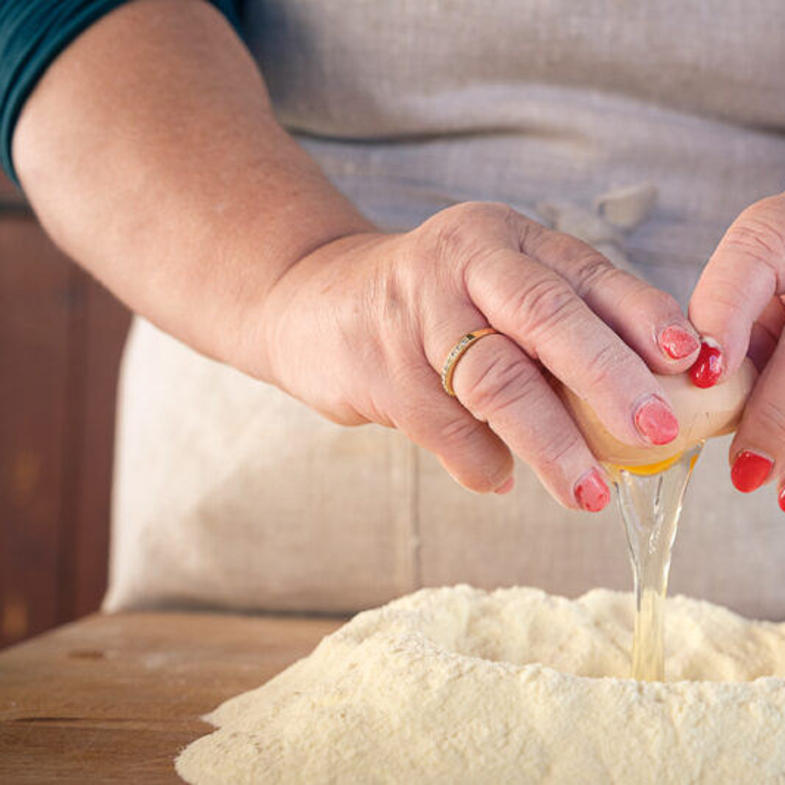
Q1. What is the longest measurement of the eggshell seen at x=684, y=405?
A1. It's 54 mm long.

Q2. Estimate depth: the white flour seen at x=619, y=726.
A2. It's about 542 mm away.

